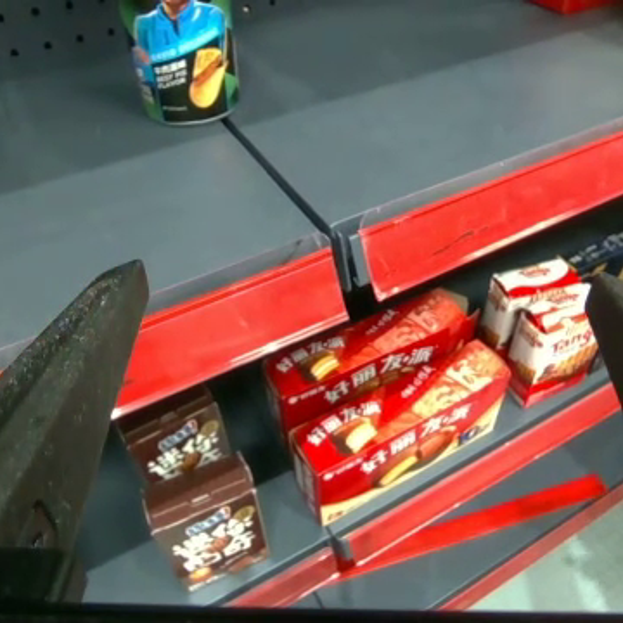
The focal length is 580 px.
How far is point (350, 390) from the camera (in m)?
0.644
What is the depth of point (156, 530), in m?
0.467
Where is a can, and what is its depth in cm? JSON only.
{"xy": [180, 28], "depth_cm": 33.9}
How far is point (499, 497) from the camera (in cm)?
104.1
